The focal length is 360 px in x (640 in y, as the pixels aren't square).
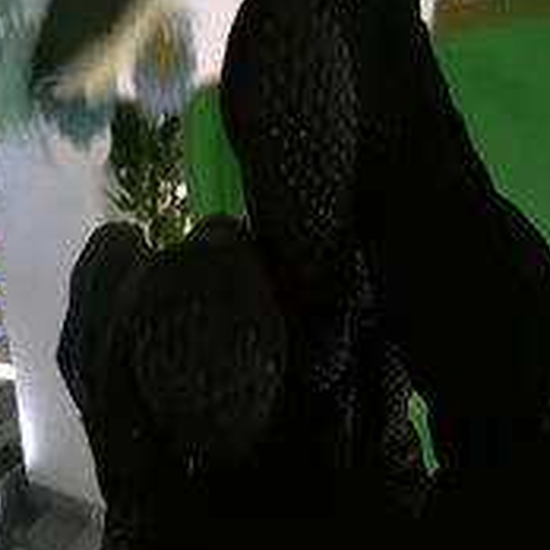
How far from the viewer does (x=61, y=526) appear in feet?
10.763

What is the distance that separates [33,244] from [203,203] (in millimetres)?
2389

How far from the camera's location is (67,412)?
3071 mm

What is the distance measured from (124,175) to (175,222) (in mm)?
485

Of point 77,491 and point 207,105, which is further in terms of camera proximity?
point 77,491

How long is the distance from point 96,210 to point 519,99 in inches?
108.93

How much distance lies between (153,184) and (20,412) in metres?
1.863

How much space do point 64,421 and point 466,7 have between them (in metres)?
3.385

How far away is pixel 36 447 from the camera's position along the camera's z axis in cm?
324.7

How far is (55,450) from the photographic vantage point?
3186 millimetres

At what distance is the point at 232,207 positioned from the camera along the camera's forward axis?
4.358 feet

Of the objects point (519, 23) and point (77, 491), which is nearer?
point (519, 23)

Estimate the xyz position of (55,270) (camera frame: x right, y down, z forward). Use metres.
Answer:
(-1.848, -0.022, 2.917)

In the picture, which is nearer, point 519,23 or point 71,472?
point 519,23

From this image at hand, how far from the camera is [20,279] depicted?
3027mm

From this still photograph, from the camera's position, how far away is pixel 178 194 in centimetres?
279.9

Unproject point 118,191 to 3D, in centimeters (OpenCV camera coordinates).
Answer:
(-126.6, -38.1, 282.4)

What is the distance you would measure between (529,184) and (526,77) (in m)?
0.173

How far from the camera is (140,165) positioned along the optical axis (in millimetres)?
2807

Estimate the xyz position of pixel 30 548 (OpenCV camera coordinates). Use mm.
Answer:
(-2217, 1391, 3147)

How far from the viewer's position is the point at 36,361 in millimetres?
3101
